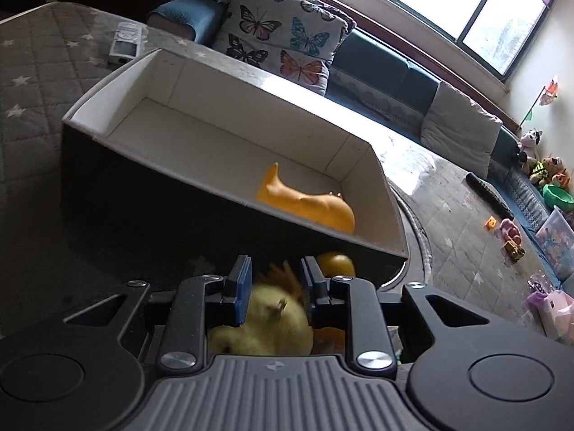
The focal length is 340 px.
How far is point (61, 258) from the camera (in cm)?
19.2
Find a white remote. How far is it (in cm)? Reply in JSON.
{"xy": [125, 43], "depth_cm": 43.9}
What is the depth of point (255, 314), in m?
0.176
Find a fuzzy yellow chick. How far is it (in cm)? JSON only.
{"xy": [270, 317], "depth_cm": 17.6}
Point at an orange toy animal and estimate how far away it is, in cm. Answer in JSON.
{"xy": [306, 201], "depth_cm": 27.4}
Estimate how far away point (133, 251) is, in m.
0.226
